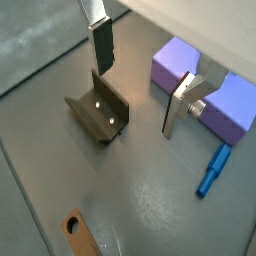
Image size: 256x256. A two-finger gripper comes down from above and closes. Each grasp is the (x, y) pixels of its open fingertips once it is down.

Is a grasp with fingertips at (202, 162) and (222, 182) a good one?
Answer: Yes

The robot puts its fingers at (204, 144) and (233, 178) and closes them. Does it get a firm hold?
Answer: Yes

